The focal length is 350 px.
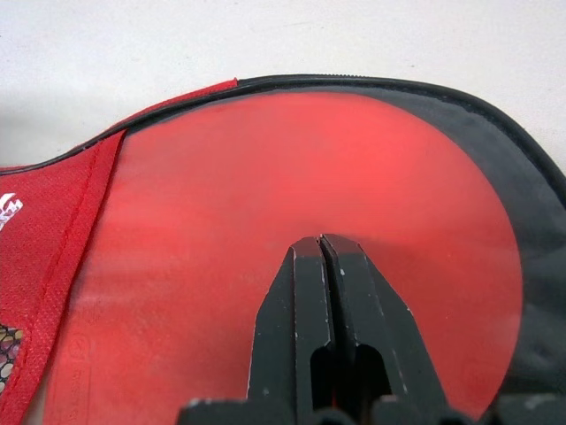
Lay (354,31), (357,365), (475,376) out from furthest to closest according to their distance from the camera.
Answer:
(354,31) → (475,376) → (357,365)

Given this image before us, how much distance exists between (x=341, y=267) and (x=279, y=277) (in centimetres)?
1.4

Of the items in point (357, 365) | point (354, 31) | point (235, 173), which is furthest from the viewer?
point (354, 31)

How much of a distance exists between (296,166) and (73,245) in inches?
3.42

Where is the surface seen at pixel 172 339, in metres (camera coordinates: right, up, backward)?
(-0.032, -0.038, -0.105)

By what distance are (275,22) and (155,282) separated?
196 mm

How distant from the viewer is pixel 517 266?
0.331 ft

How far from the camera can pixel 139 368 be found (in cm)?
10.2

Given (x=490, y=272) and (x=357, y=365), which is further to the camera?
(x=490, y=272)

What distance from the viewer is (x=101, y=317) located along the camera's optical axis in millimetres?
113

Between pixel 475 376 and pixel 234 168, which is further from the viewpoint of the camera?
pixel 234 168

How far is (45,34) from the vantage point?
0.287 meters

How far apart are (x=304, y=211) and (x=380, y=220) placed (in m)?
0.025

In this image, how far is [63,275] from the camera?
122 mm

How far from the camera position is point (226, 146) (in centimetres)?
14.0

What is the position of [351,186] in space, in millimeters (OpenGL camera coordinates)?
(25, 9, -120)

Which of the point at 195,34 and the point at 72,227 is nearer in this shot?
the point at 72,227

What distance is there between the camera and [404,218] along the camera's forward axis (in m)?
0.111

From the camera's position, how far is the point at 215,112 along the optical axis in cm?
15.2

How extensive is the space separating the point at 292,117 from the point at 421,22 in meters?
0.128

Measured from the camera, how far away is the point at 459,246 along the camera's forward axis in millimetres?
105

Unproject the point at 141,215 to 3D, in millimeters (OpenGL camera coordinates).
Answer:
(-51, -1, -132)

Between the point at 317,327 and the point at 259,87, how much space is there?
0.400ft
